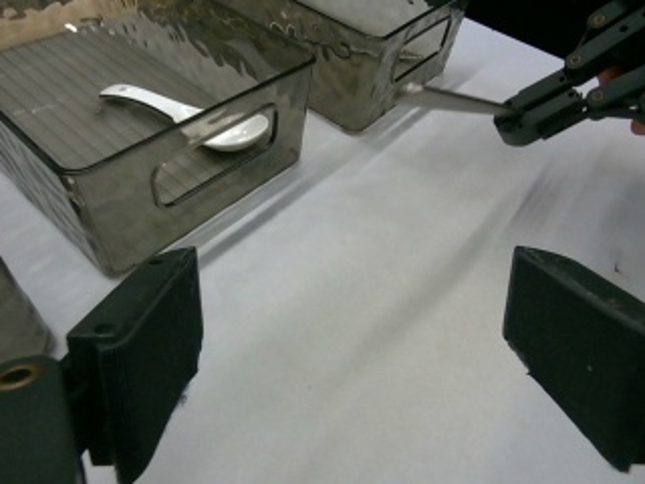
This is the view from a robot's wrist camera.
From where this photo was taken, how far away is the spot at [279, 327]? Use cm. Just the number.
22.4

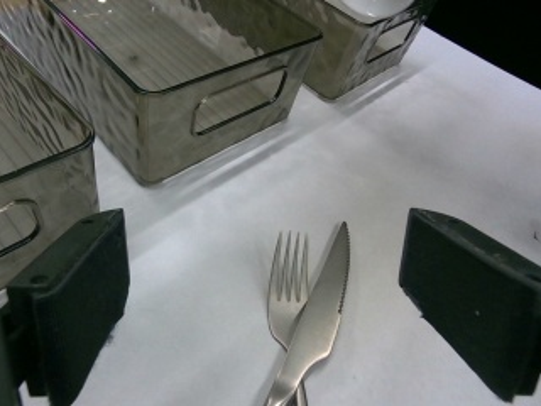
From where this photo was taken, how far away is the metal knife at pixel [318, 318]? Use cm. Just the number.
20.8

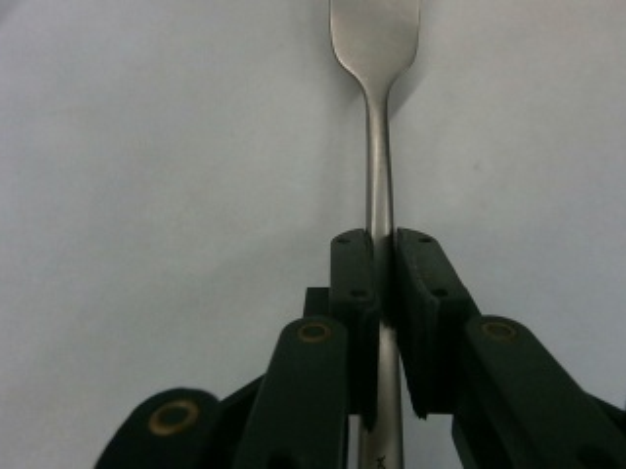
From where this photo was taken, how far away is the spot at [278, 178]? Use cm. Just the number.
12.0

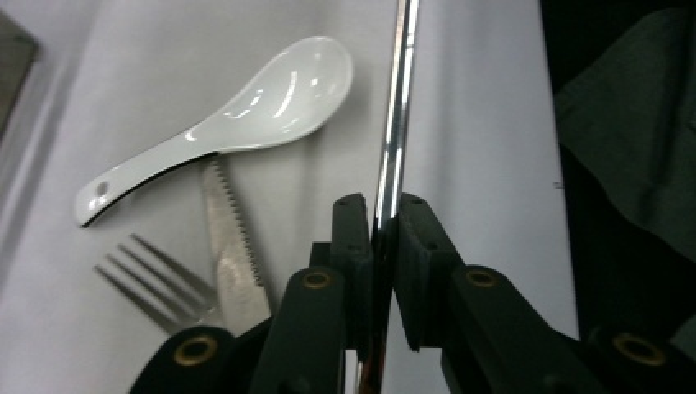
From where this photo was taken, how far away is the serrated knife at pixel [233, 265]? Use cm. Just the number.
14.0

